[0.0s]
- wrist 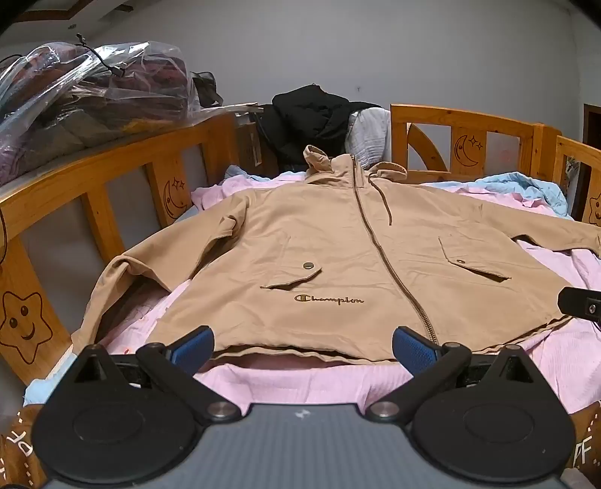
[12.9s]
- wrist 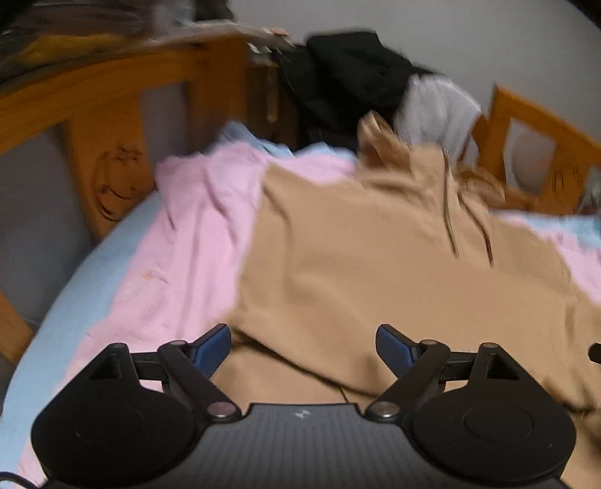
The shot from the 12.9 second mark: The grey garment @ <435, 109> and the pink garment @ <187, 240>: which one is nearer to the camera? Looking at the grey garment @ <435, 109> and the pink garment @ <187, 240>, the camera sits closer to the pink garment.
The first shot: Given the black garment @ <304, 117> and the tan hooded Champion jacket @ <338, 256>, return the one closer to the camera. Of the tan hooded Champion jacket @ <338, 256> and the black garment @ <304, 117>, the one nearer the lens is the tan hooded Champion jacket.
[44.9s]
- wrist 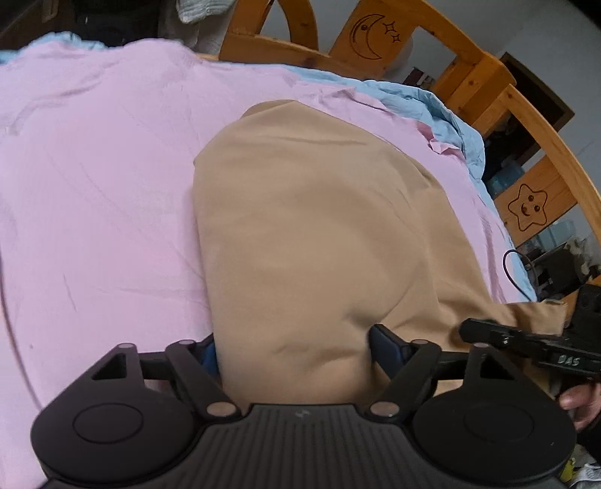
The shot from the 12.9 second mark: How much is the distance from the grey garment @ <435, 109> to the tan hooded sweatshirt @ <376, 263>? Measured in 3D, the distance from the grey garment @ <435, 109> to the tan hooded sweatshirt @ <376, 263> is 0.749 metres.
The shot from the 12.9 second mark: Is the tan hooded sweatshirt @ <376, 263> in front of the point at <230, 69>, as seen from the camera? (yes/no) yes
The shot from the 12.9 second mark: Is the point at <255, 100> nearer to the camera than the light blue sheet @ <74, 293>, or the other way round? Between the light blue sheet @ <74, 293> and the point at <255, 100>, the one closer to the camera is the light blue sheet @ <74, 293>.
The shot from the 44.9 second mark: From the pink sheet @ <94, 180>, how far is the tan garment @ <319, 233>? The real-world distance between the pink sheet @ <94, 180> and the tan garment @ <319, 233> is approximately 0.180 metres.
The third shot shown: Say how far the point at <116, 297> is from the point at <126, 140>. Measured in 3D, the distance from the point at <116, 297> to the point at <126, 140> is 0.141 metres.
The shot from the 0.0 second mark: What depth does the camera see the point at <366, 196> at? In camera coordinates, the point at <366, 196> has a depth of 0.632 metres.
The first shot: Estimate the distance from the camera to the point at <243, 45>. The point at <243, 45> sits 1.933 metres from the camera.
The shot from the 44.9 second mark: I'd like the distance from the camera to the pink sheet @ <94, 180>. Along the camera's viewing axis, the pink sheet @ <94, 180> is 0.164 metres out.
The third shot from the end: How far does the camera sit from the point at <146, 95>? The point at <146, 95> is at a depth of 0.386 metres.
